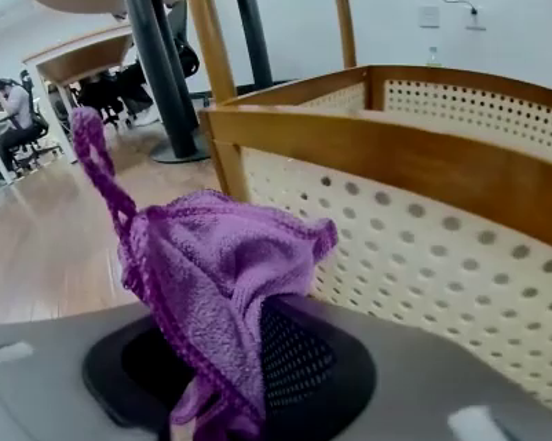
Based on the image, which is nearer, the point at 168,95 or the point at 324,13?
the point at 168,95

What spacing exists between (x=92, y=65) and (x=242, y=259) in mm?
2385

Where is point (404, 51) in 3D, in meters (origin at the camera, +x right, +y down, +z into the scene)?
(0.612, -0.716, 0.700)

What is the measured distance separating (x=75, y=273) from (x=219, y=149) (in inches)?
15.31

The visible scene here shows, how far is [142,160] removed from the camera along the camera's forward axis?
71.3 cm

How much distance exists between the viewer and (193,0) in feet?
0.31

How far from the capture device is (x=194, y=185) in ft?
1.61

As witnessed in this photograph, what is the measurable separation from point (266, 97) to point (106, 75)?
2968 millimetres

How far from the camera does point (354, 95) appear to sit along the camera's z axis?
0.25 meters

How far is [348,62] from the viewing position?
253 millimetres

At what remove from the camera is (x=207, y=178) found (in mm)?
511

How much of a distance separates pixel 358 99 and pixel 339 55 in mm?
969

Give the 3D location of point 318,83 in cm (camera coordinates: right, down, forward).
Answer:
(5.1, -14.5, 19.7)

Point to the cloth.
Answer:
(209, 270)

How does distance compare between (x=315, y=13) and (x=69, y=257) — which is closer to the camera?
(x=69, y=257)

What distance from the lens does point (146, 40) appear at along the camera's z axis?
37.0 cm

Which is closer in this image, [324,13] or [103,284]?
[103,284]

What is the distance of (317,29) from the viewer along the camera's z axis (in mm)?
868
